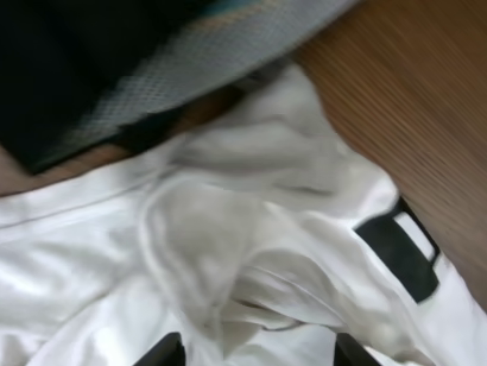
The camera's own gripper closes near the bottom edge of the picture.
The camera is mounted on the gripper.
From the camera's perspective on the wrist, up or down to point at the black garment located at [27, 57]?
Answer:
up
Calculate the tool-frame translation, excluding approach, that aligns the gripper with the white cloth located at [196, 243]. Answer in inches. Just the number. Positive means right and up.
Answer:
-1.2, -0.9
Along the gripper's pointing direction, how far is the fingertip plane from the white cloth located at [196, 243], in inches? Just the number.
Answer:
3.7
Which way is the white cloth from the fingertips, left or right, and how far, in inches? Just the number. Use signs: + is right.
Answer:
-1.2
